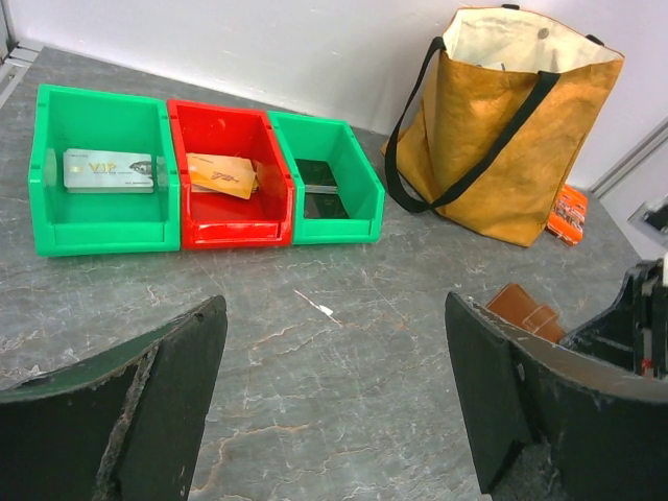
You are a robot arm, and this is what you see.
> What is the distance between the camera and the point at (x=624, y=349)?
38.3 cm or so.
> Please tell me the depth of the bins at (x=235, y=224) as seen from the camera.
44.3 cm or so.
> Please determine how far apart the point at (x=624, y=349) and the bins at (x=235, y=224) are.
40.6 cm or so.
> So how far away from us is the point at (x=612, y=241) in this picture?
It's about 84.2 cm away.
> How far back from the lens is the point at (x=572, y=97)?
About 53.7 cm.
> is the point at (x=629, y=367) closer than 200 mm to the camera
no
